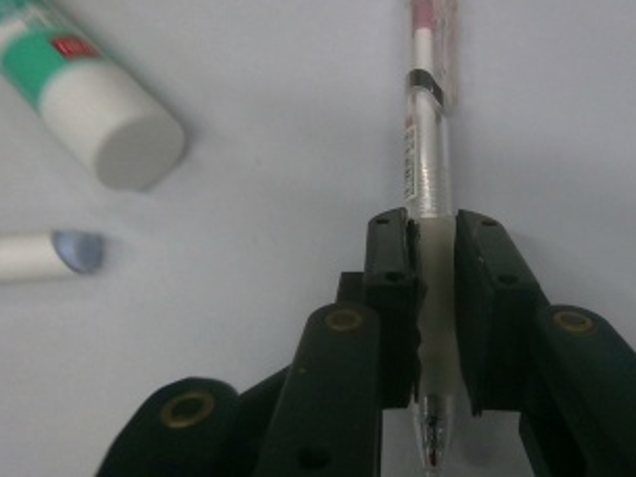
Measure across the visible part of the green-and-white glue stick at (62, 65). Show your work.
Real span ≈ 2.3 cm
Opposite edges: (28, 101), (88, 40)
Span in pixels = √((88 - 28)² + (101 - 40)²) = 86 px
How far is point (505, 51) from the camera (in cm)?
14.2
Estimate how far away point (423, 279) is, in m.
0.090
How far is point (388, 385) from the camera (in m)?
0.080
